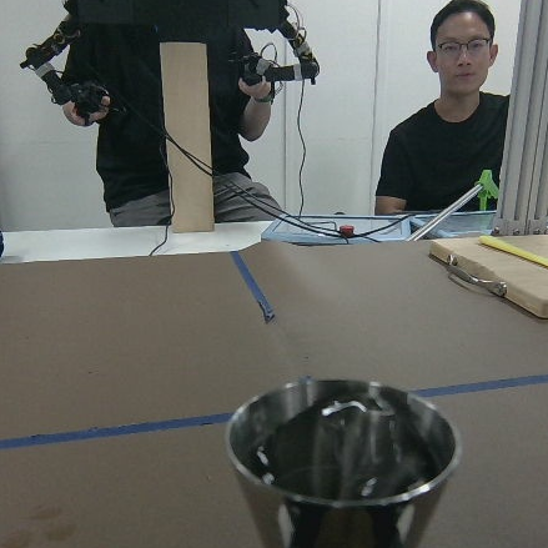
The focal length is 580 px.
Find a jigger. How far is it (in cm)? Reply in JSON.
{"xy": [343, 463], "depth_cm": 12.8}
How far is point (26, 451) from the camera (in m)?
0.32
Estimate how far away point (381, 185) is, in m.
1.80
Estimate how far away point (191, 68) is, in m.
1.21
